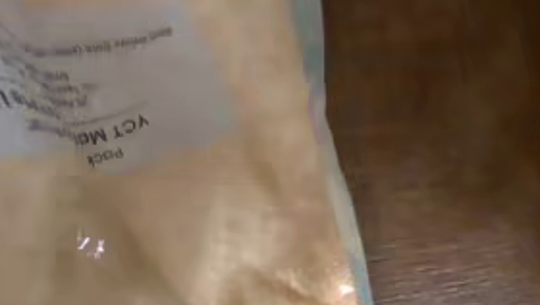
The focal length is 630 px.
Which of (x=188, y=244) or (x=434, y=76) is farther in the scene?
(x=434, y=76)

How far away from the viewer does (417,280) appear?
0.491 feet

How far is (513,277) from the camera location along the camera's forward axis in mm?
154

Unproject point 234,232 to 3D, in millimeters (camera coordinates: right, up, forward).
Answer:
(-8, -17, 133)

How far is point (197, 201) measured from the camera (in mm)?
134

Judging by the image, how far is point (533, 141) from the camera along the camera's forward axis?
156mm

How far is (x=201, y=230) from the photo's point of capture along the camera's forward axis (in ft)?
0.435

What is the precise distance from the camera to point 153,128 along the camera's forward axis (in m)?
0.134

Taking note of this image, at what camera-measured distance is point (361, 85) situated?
0.489ft

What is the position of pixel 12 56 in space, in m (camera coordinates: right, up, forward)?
(-0.055, 0.020, 0.129)

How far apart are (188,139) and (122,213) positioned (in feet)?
0.069

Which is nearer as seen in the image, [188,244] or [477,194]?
[188,244]

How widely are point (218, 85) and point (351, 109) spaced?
32 millimetres

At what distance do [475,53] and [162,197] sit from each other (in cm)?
8.2

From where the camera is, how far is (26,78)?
0.129 metres

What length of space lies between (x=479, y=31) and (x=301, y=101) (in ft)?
0.155

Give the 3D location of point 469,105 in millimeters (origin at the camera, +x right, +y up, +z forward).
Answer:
(47, 11, 154)

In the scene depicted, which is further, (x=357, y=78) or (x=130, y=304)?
(x=357, y=78)

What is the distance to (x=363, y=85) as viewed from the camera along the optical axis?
0.489 feet
